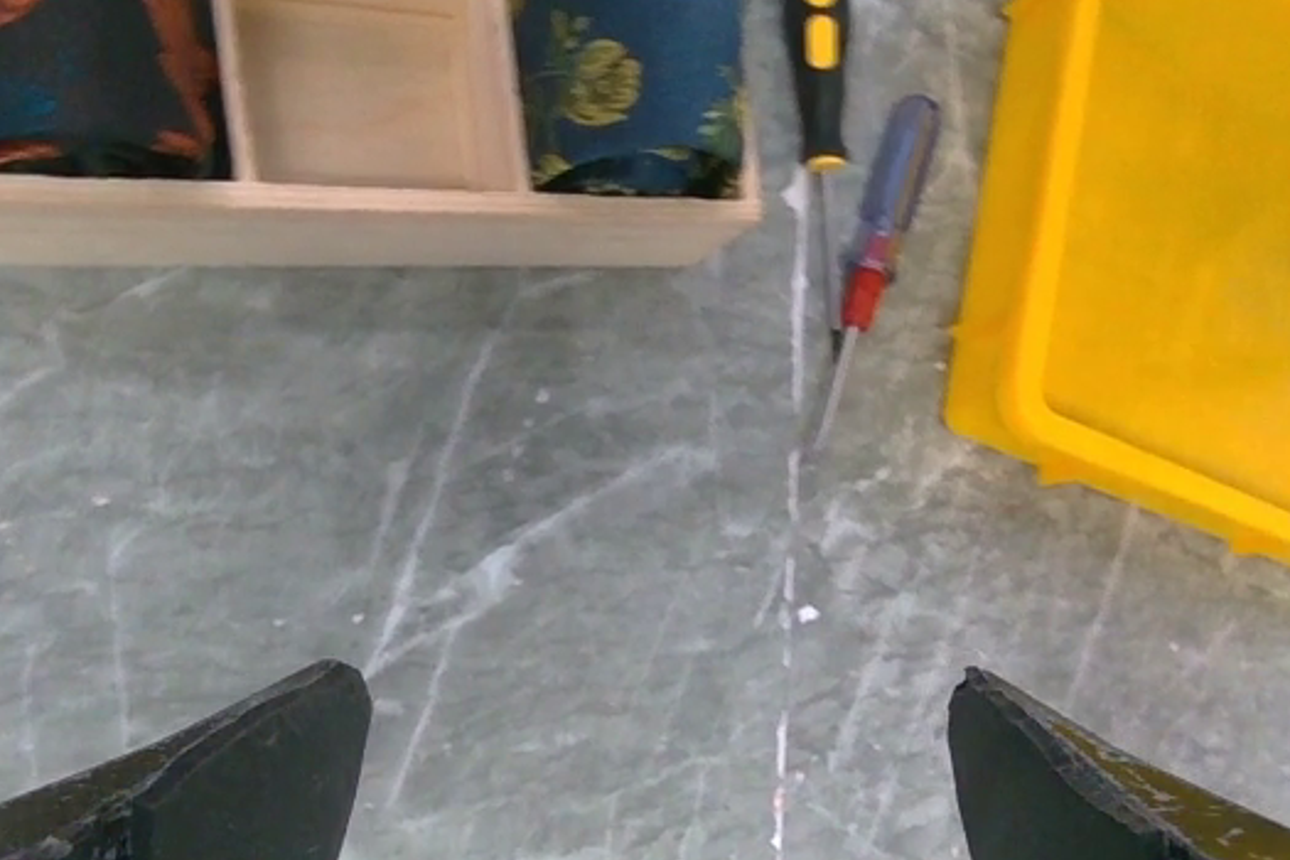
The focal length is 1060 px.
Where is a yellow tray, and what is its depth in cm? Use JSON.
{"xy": [1251, 202], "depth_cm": 53.2}
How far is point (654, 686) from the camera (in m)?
0.37
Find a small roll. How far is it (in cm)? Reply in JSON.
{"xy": [630, 25], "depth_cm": 28.4}
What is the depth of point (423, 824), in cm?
33.5
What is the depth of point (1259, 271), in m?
0.53
